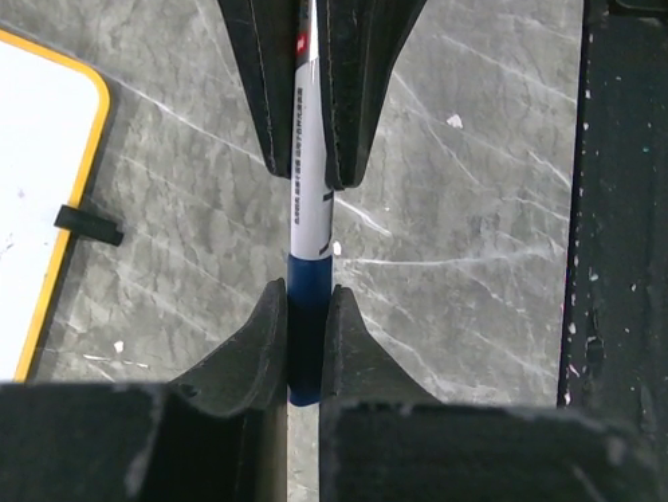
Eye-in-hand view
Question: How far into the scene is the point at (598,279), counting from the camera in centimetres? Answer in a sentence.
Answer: The camera is 29.7 cm from the point at (598,279).

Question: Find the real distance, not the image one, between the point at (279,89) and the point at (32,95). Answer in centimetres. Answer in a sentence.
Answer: It's about 25.0 cm.

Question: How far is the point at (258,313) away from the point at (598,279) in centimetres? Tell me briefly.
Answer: approx 24.8 cm

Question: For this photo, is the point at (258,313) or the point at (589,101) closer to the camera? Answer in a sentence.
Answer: It's the point at (258,313).

